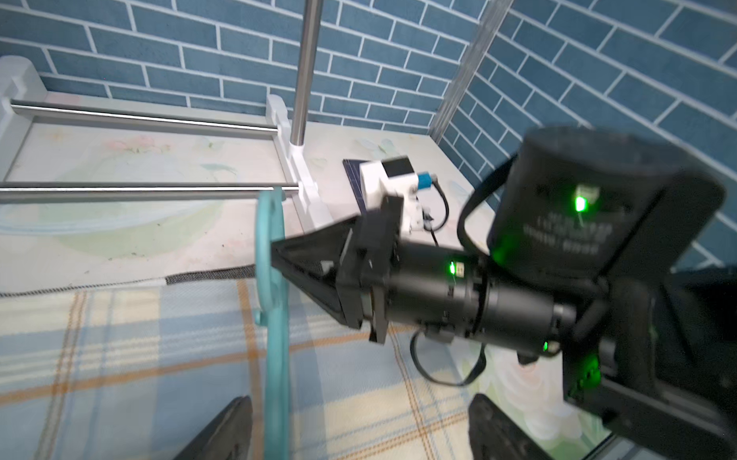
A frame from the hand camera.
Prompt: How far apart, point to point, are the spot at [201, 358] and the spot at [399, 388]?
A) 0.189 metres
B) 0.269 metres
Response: A) 0.189 metres

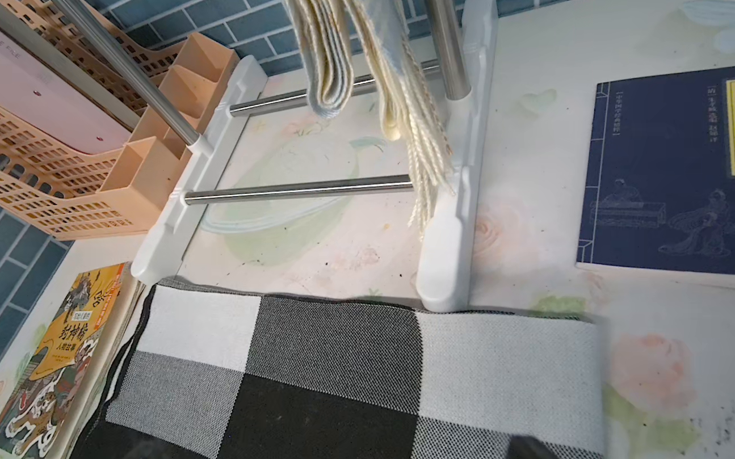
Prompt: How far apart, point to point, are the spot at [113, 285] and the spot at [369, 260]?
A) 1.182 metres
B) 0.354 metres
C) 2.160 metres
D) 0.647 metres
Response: B) 0.354 metres

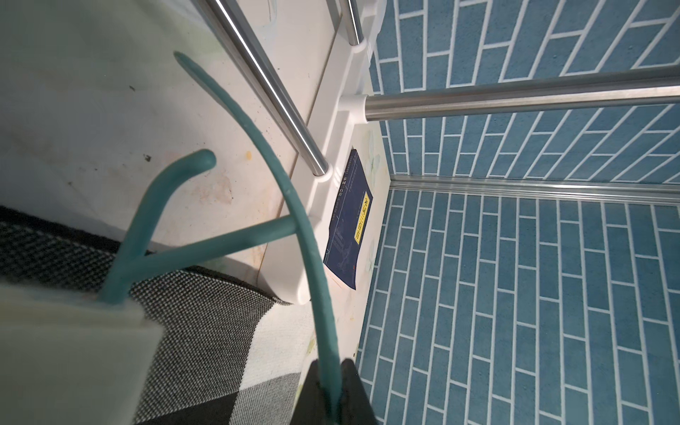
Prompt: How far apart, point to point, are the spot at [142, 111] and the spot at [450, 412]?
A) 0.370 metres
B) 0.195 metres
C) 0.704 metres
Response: C) 0.704 metres

